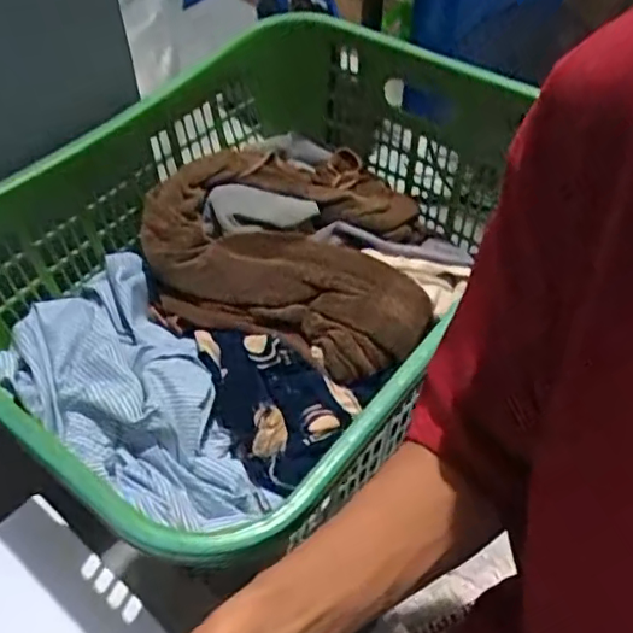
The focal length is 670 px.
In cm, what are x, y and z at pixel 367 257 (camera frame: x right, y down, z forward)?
(5.4, -6.3, 71.9)

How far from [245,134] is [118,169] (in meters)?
0.178

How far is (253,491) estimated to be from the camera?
58.3 cm

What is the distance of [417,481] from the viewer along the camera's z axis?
389 mm

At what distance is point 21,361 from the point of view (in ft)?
2.091

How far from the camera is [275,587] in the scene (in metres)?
0.330

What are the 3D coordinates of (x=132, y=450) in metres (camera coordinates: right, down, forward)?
(-0.161, 0.117, 0.584)

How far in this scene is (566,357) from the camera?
29.1cm

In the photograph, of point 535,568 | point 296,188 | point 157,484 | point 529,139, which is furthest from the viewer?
point 296,188

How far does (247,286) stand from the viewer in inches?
26.40

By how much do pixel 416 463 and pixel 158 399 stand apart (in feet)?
0.906

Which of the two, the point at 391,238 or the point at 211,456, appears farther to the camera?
the point at 391,238

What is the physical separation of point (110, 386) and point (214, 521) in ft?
0.496

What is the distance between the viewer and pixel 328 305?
2.169 ft

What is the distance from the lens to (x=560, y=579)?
349 millimetres

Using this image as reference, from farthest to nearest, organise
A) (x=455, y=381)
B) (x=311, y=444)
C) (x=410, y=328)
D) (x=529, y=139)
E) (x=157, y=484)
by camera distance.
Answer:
(x=410, y=328)
(x=311, y=444)
(x=157, y=484)
(x=455, y=381)
(x=529, y=139)

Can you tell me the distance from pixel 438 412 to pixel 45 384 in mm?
383

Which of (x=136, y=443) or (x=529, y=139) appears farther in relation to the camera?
(x=136, y=443)

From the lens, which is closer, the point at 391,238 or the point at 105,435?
the point at 105,435

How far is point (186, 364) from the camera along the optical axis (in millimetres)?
624

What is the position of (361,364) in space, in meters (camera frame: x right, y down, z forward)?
(0.043, 0.046, 0.643)

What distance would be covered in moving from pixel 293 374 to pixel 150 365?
0.436 ft

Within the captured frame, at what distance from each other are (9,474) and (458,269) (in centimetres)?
61.2
